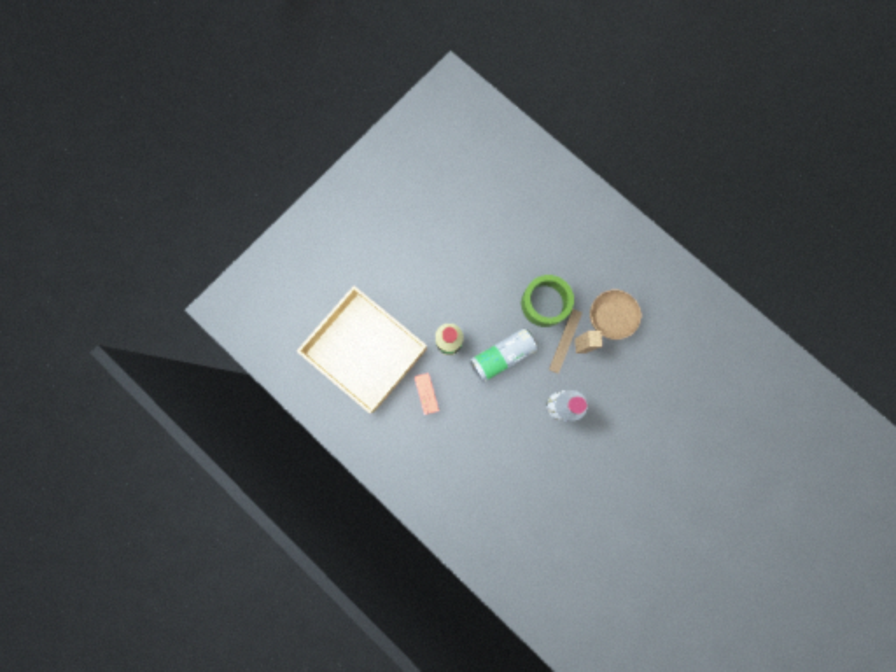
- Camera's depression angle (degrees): 82°
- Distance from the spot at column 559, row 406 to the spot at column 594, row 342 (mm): 139 millimetres
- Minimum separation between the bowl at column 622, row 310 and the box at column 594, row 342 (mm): 18 millimetres
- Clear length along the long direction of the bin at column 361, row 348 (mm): 182 millimetres
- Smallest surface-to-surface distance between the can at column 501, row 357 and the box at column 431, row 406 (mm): 85 millimetres
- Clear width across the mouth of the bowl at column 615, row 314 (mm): 99 millimetres
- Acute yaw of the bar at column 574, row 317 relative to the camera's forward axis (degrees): 21°
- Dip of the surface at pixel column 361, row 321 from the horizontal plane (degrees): 0°
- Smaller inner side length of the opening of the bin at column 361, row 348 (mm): 163 millimetres
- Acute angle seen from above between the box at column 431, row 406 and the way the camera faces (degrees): 17°
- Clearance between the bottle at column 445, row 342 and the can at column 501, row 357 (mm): 30 millimetres
